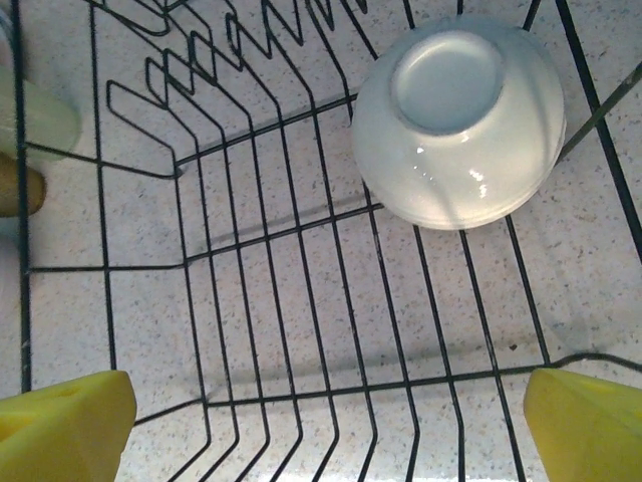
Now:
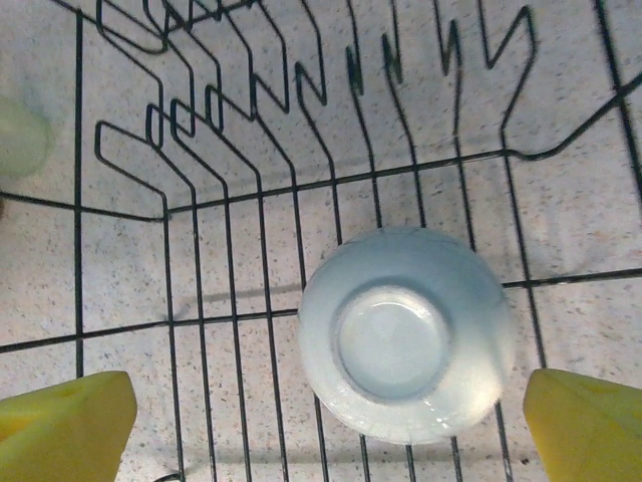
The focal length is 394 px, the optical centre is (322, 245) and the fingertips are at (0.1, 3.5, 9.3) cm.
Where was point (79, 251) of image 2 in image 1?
[103, 208]
